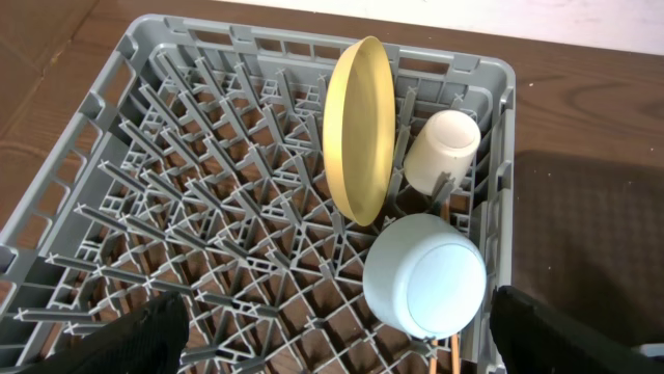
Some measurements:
measured fingertip distance to the yellow plate seen at (358,121) - 29.8 centimetres
